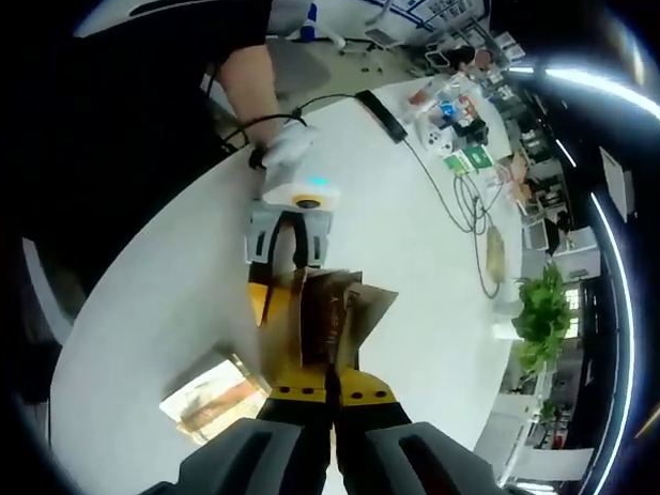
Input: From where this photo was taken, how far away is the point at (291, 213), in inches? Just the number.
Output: 9.8
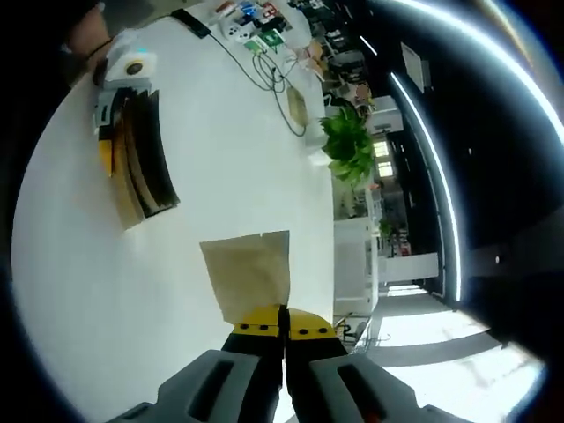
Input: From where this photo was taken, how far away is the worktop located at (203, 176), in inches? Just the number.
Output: 13.7
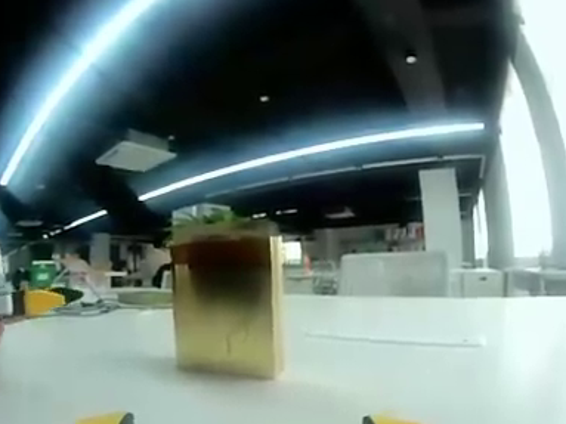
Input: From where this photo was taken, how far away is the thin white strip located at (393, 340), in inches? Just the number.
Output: 17.1
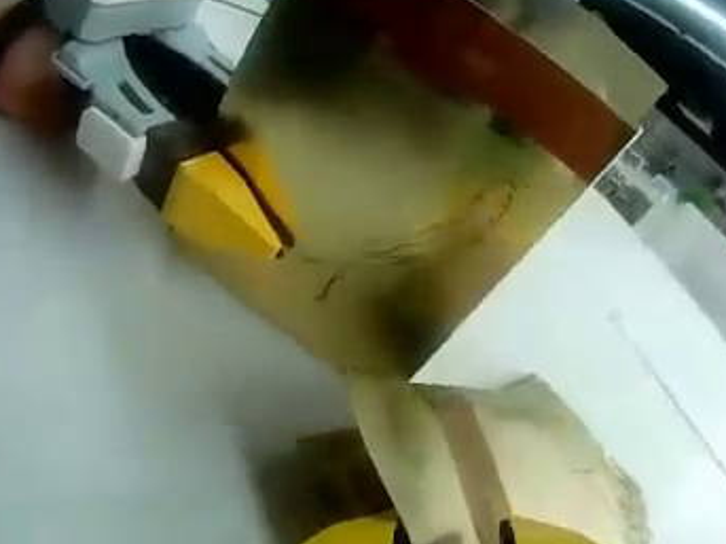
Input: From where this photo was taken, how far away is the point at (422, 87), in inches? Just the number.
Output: 5.0
